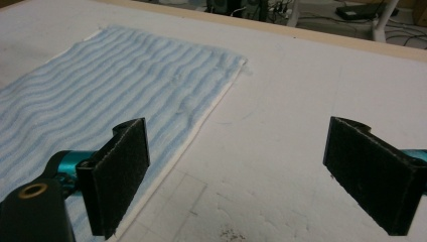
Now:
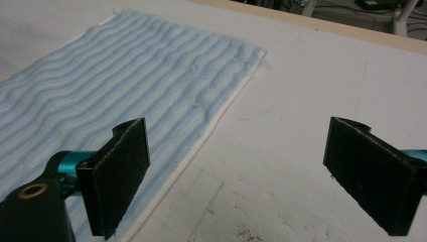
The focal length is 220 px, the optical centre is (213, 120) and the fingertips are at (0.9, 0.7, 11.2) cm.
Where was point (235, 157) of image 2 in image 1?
[217, 160]
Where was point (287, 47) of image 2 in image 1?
[267, 55]
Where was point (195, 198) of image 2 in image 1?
[179, 201]
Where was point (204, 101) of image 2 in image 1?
[187, 108]
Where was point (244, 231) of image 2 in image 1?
[227, 230]
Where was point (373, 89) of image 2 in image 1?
[349, 90]
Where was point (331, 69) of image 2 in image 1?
[309, 73]
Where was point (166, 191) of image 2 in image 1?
[150, 195]
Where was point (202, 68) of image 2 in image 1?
[186, 76]
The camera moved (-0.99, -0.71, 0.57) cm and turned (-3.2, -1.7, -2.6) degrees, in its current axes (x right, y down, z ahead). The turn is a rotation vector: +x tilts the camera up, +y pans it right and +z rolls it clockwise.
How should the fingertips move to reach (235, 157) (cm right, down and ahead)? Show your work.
Same point in image 1: (217, 160)
Lens distortion: small
Corrected for the turn = (217, 160) rotated by (3.2, 1.7, 2.6) degrees = (222, 148)
Shift in x = 222 − 235 = -13 px
Pixels from centre = 222 − 213 = 9 px
Depth = (focal length × move right − pixels from centre × move ahead) / shift = (220 × (-0.99) − 9 × 0.57) / (-13) = (-217.8 − 5.13) / (-13) = -222.93 / (-13) = 17.1 cm
Right of the camera = (x − centre x) × depth / focal length = (235 − 213) × 17.1 / 220 = 1.7 cm
Down from the camera = (y − centre y) × depth / focal length = (157 − 120) × 17.1 / 220 = 2.9 cm
From the fingertips = (right, down, depth) − fingertips = (1.7, 2.9, 17.1) − (0.9, 0.7, 11.2) = (0.8, 2.2, 5.9) cm
Between the fingers? no
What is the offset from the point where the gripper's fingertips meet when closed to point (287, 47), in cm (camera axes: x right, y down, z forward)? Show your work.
Same point in image 1: (267, 55)
Lens distortion: small
Corrected for the turn = (267, 55) rotated by (3.2, 1.7, 2.6) degrees = (278, 44)
Shift in x = 278 − 287 = -9 px, too small to triangulate
Depth by eye ≈ 28.1 cm
Right of the camera = (x − centre x) × depth / focal length = (287 − 213) × 28.1 / 220 = 9.5 cm
Down from the camera = (y − centre y) × depth / focal length = (47 − 120) × 28.1 / 220 = -9.3 cm
From the fingertips = (right, down, depth) − fingertips = (9.5, -9.3, 28.1) − (0.9, 0.7, 11.2) = (8.6, -10.0, 16.9) cm
Between the fingers? no
